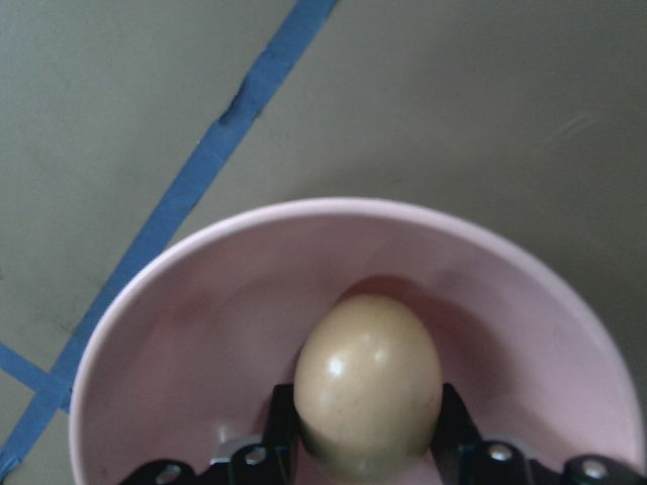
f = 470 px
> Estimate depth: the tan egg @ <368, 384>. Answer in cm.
It's about 12.6 cm away.
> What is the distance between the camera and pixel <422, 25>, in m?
0.136 m, roughly.
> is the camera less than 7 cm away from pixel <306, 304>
Nope
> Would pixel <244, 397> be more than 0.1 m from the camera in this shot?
Yep
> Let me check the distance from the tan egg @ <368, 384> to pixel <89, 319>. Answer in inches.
Straight line: 4.2 in.
